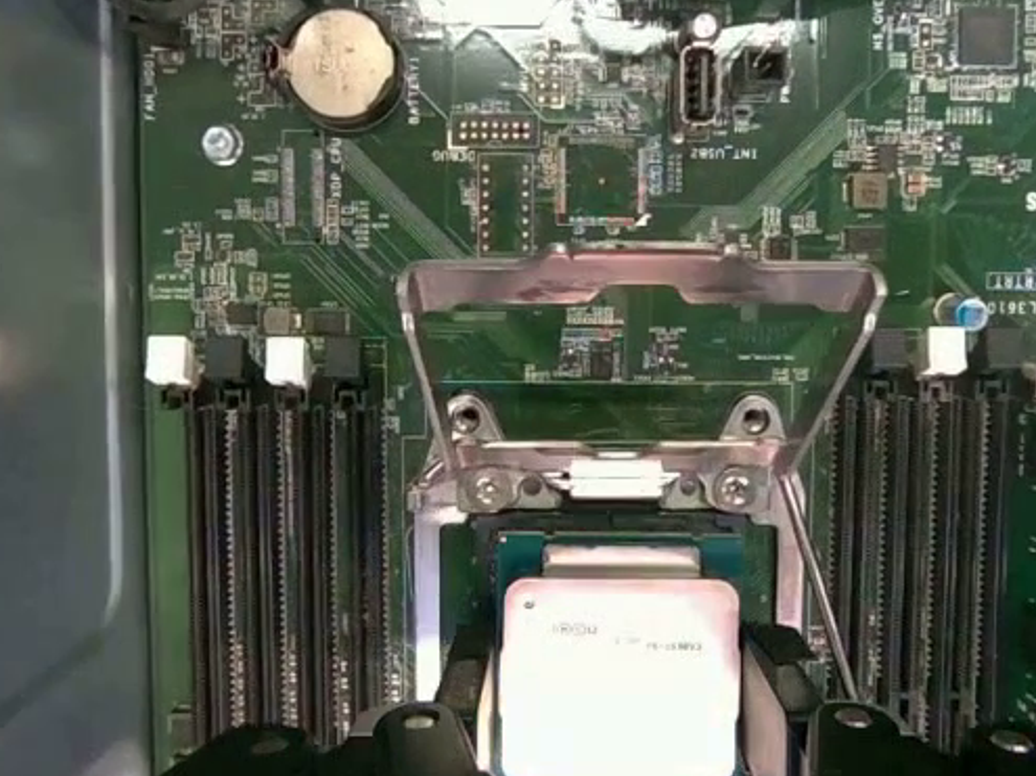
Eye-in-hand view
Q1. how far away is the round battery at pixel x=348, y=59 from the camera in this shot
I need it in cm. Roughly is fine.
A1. 15

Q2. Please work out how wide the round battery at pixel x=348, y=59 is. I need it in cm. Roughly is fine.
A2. 2

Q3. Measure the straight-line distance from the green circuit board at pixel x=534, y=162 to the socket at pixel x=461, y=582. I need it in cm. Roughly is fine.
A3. 8

